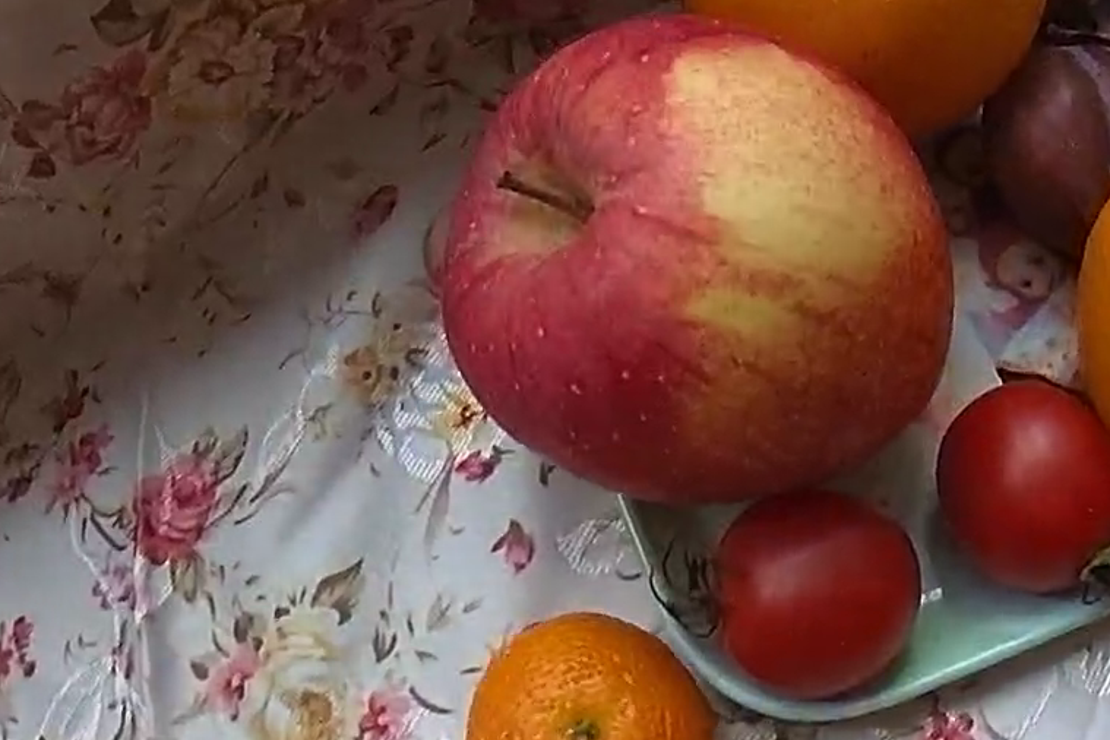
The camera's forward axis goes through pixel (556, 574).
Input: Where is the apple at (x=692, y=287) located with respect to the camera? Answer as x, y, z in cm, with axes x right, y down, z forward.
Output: (1.6, -2.8, 13.1)
